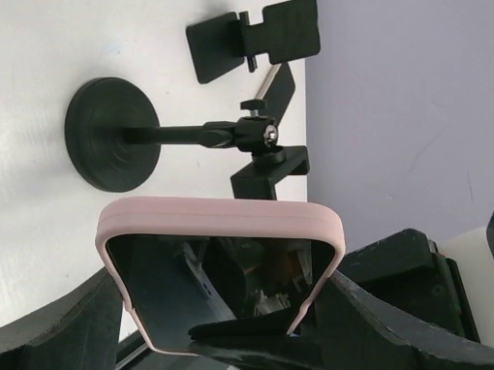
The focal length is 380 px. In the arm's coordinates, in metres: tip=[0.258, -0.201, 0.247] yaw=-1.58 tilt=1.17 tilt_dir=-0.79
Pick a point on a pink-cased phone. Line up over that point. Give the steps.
Pink-cased phone: at (129, 216)
Going straight down, the gripper lands at: (222, 271)
Gap right in the picture ≈ -0.048 m
Gap up in the picture ≈ 0.028 m
Picture right, in the arm's axes = (cos(yaw), sin(yaw)) = (cos(-1.58), sin(-1.58)) = (-0.009, -1.000)
Picture up, in the arm's axes = (-sin(yaw), cos(yaw)) = (1.000, -0.009)
Move = gap right × picture right + gap up × picture up = -0.048 × (-0.009, -1.000) + 0.028 × (1.000, -0.009) = (0.028, 0.048) m
Target = tip + move = (0.258, -0.201) + (0.028, 0.048) = (0.286, -0.153) m
Distance to move = √(0.028² + 0.048²) = 0.056 m
Lined up to begin with (within 0.02 m)? 0.056 ≥ 0.02, so no
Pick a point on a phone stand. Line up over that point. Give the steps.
Phone stand: at (226, 40)
Going straight down, the gripper lands at: (222, 271)
Gap right in the picture ≈ 0.343 m
Gap up in the picture ≈ 0.203 m
Picture right, in the arm's axes = (cos(yaw), sin(yaw)) = (cos(-1.58), sin(-1.58)) = (-0.009, -1.000)
Picture up, in the arm's axes = (-sin(yaw), cos(yaw)) = (1.000, -0.009)
Move = gap right × picture right + gap up × picture up = 0.343 × (-0.009, -1.000) + 0.203 × (1.000, -0.009) = (0.200, -0.345) m
Target = tip + move = (0.258, -0.201) + (0.200, -0.345) = (0.458, -0.546) m
Distance to move = √(0.200² + (-0.345)²) = 0.399 m
Lined up to begin with (within 0.02 m)? 0.399 ≥ 0.02, so no
